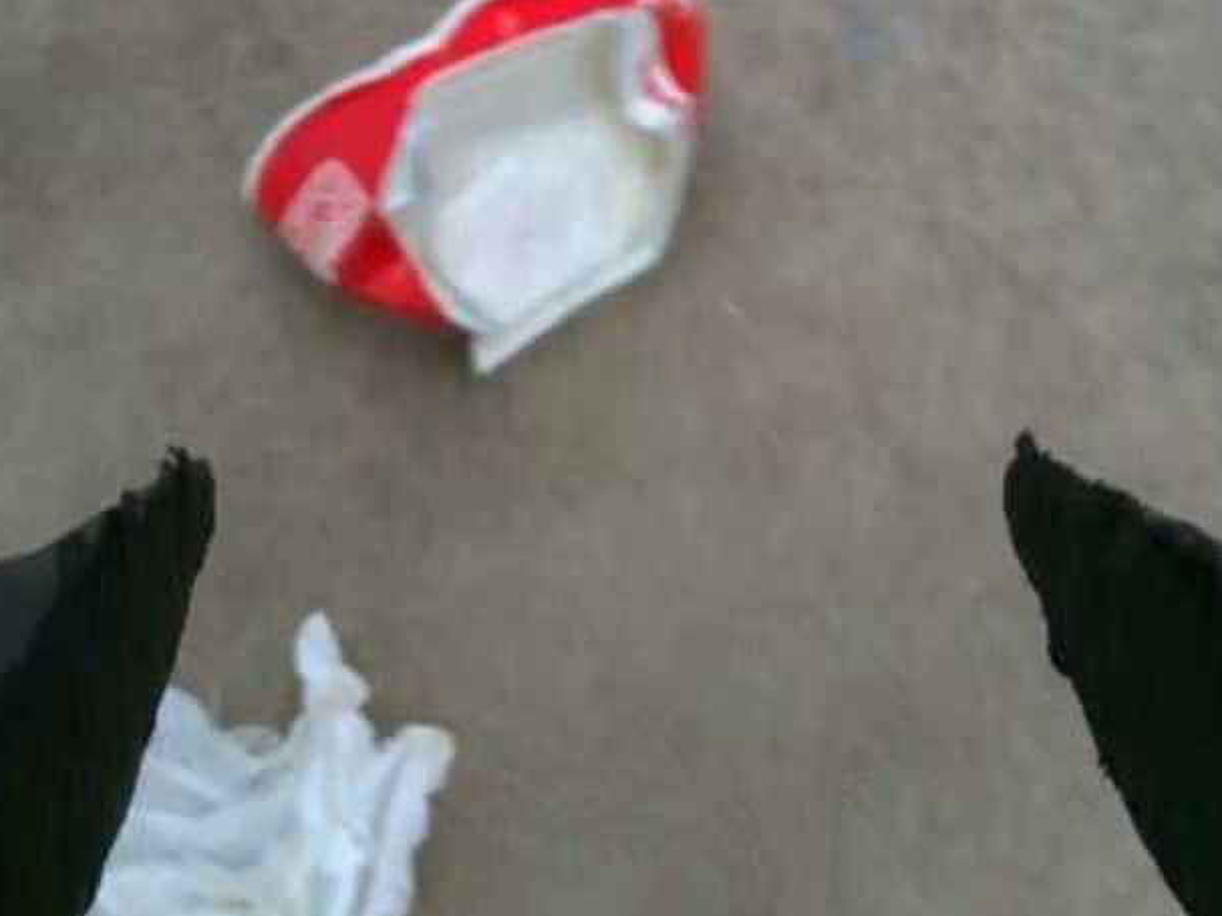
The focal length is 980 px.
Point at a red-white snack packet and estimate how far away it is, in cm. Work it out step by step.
Pixel: (486, 180)
Edge pixels: (331, 280), (704, 35)
Size in pixels = √((704 - 331)² + (280 - 35)²) = 446 px
True size ≈ 13.2 cm
Depth = focal length · true size / size in pixels = 980 · 13.2 / 446 = 29.0 cm
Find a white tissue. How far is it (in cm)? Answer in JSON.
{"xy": [256, 884], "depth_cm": 26.1}
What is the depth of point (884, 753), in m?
0.279
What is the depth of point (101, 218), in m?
0.352
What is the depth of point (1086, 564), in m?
0.105
